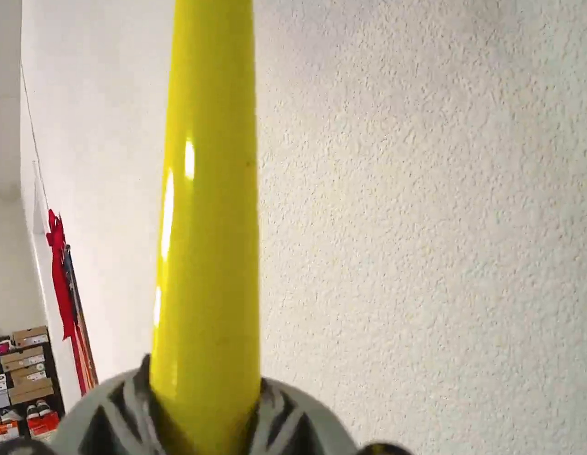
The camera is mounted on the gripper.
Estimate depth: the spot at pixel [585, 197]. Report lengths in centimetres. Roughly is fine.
23 centimetres from the camera.
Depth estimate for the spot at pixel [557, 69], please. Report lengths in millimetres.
234 millimetres, roughly.
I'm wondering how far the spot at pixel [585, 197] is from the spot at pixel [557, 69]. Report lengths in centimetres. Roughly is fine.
About 7 centimetres, straight-line.
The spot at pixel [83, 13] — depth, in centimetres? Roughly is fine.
I'd say 99 centimetres.
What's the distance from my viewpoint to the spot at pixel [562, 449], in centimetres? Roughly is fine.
That's 25 centimetres.
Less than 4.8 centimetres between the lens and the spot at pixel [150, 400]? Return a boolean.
false
